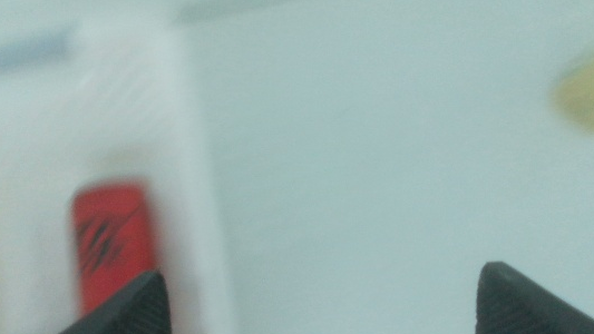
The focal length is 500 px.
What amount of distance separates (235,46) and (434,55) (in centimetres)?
17.3

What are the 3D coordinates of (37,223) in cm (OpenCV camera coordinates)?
(-18.8, 4.1, 37.0)

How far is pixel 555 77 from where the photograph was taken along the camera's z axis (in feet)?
1.438

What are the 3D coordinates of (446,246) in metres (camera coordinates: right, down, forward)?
(0.116, 0.062, 0.392)

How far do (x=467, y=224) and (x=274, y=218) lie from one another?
15.2 cm

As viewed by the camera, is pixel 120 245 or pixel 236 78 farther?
pixel 236 78

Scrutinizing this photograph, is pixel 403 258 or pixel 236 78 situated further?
pixel 236 78

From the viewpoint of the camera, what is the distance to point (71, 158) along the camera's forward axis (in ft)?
1.246

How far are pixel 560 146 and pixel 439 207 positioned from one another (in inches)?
4.61

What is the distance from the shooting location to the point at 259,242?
1.280 feet

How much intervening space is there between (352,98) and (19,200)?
269 millimetres

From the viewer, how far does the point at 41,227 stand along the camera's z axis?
1.213 feet

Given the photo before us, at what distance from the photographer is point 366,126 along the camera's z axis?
1.383 feet

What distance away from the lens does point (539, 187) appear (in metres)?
0.408

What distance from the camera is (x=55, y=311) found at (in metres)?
0.355

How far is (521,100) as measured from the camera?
0.431m

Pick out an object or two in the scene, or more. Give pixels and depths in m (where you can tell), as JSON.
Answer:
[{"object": "can", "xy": [113, 248], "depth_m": 0.318}, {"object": "dustbin", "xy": [200, 208]}]

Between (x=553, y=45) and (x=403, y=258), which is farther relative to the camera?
(x=553, y=45)
